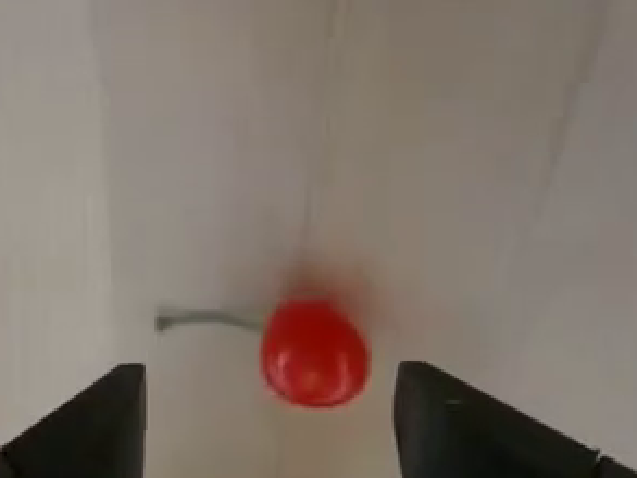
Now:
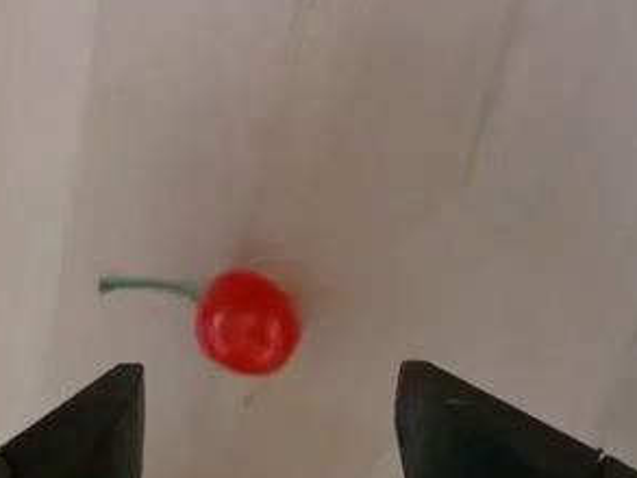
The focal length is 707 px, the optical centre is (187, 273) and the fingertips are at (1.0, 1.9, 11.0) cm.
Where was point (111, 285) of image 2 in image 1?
[170, 321]
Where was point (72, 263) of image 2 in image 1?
[124, 299]
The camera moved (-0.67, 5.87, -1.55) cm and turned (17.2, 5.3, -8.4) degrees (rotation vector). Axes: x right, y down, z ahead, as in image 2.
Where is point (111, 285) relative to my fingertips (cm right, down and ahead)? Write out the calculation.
In image 1: (170, 321)
Lens distortion: small
Without the rotation = (170, 321) rotated by (-17.2, -5.3, 8.4) degrees = (77, 538)
Disparity in y = 538 - 285 = 253 px
Pixels from centre = 538 - 273 = 265 px
Depth = (focal length * move down - pixels from centre * move ahead) / disparity = (707 * 5.87 - 265 * (-1.55)) / 253 = (4150.09 - (-410.75)) / 253 = 4560.84 / 253 = 18.0 cm
Right of the camera = (x - centre x) * depth / focal length = (111 - 187) * 18.0 / 707 = -1.9 cm
Down from the camera = (y - centre y) * depth / focal length = (285 - 273) * 18.0 / 707 = 0.3 cm
From the fingertips = (right, down, depth) - fingertips = (-1.9, 0.3, 18.0) - (1.0, 1.9, 11.0) = (-2.9, -1.6, 7.0) cm
Between the fingers? no
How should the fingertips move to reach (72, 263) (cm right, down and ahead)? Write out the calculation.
In image 1: (124, 299)
Lens distortion: small
Without the rotation = (124, 299) rotated by (-17.2, -5.3, 8.4) degrees = (32, 506)
Disparity in y = 506 - 263 = 243 px
Pixels from centre = 506 - 273 = 233 px
Depth = (focal length * move down - pixels from centre * move ahead) / disparity = (707 * 5.87 - 233 * (-1.55)) / 243 = (4150.09 - (-361.15)) / 243 = 4511.24 / 243 = 18.6 cm
Right of the camera = (x - centre x) * depth / focal length = (72 - 187) * 18.6 / 707 = -3.0 cm
Down from the camera = (y - centre y) * depth / focal length = (263 - 273) * 18.6 / 707 = -0.3 cm
From the fingertips = (right, down, depth) - fingertips = (-3.0, -0.3, 18.6) - (1.0, 1.9, 11.0) = (-4.0, -2.2, 7.6) cm
Between the fingers? no
